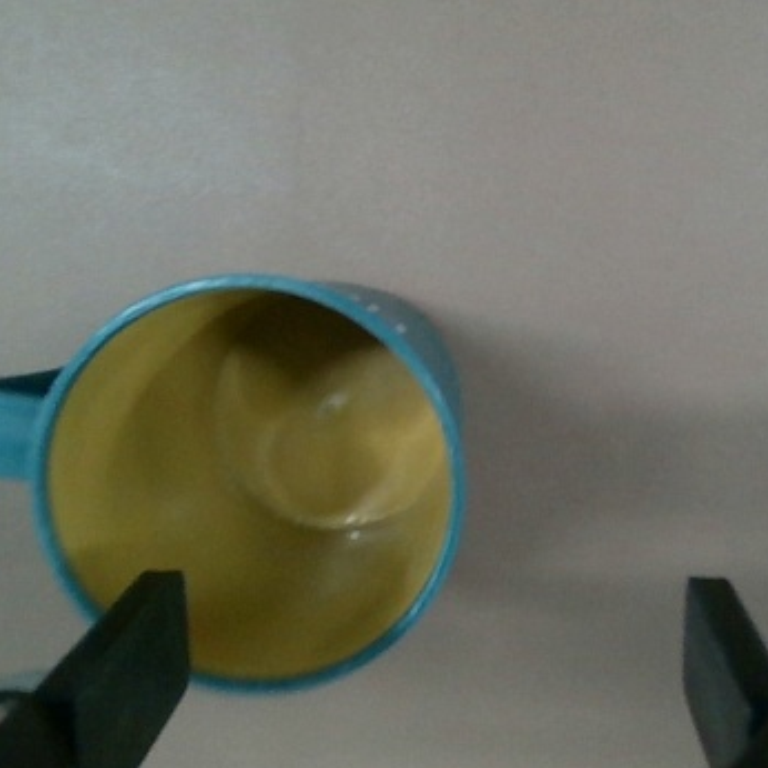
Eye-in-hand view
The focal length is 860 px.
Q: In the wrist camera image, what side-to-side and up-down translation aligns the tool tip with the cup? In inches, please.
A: 2.5 inches to the left; 0.1 inches up
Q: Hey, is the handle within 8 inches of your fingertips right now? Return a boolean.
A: true
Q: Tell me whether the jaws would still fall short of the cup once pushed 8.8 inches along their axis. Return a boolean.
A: false
